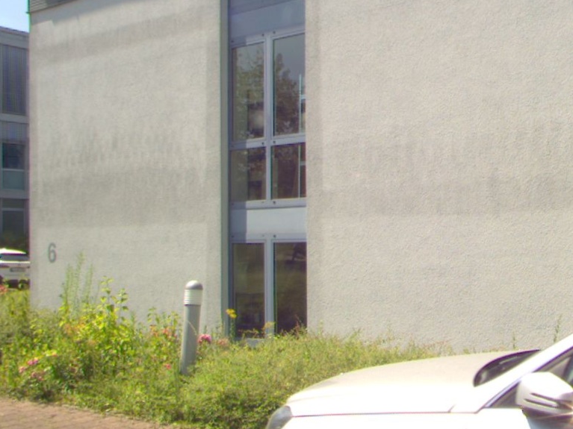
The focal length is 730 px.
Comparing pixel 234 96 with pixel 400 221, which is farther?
pixel 234 96

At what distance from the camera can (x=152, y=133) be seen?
46.3 ft

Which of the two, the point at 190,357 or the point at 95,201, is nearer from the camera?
the point at 190,357

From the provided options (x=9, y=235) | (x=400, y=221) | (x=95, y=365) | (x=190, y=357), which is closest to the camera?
(x=190, y=357)

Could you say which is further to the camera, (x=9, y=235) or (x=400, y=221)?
(x=9, y=235)

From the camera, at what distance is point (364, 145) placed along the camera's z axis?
35.5 feet

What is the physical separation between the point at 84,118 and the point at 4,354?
25.7ft

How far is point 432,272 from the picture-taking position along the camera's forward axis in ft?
32.7

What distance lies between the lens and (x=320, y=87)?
11.4 meters

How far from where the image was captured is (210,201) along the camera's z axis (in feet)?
42.7

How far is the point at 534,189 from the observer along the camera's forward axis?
8982 millimetres

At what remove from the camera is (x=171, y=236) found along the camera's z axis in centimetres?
1370

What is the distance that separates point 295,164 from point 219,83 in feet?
5.97

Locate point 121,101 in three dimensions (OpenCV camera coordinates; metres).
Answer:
(-3.02, -2.04, 14.75)

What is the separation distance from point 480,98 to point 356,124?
81.5 inches

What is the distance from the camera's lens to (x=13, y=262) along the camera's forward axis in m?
28.0

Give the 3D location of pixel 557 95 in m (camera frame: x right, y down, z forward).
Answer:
(3.38, -1.44, 8.78)

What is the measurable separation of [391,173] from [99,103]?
7.03 meters

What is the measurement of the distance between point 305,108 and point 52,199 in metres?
5.83

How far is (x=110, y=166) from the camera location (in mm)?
14930

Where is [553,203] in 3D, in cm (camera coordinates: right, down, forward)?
(333, -14, 879)

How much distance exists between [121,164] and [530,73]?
27.7 feet

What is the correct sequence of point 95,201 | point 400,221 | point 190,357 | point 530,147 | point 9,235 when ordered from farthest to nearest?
point 9,235 → point 95,201 → point 400,221 → point 530,147 → point 190,357
